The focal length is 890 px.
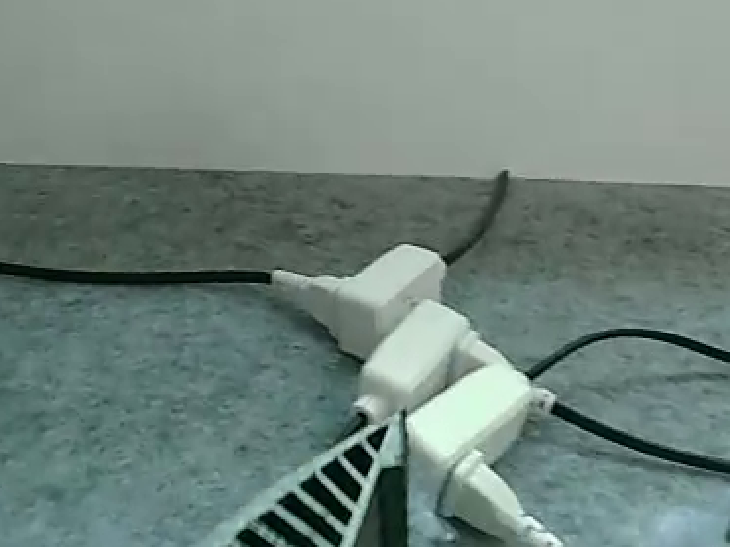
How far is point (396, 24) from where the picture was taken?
438 mm

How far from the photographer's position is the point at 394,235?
425mm

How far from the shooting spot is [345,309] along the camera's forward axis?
1.097 feet

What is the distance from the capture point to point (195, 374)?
330 millimetres

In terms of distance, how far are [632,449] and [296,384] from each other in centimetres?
12.3

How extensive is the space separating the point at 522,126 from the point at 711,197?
0.115 metres

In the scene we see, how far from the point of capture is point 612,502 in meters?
0.284

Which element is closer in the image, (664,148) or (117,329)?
(117,329)

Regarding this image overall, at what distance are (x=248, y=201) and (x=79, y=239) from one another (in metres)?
0.080

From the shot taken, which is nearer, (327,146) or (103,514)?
(103,514)

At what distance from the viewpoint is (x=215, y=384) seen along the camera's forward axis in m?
0.326

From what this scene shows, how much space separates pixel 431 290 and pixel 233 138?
0.161m

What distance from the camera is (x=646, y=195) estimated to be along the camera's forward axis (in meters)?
0.477

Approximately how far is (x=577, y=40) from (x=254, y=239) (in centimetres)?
19.1

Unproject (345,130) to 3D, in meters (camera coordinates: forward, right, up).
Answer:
(0.464, -0.010, 0.074)

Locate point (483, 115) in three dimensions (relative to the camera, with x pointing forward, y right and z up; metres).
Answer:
(0.464, 0.062, 0.083)

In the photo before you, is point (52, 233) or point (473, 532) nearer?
point (473, 532)

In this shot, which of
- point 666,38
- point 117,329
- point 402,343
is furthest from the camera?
point 666,38

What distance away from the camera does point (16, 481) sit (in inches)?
11.15

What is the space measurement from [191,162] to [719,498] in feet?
0.999

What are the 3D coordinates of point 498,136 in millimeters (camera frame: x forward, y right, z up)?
(472, 71, 73)

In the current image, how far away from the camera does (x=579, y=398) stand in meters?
0.330

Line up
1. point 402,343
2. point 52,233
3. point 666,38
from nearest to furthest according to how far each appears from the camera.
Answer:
point 402,343, point 52,233, point 666,38
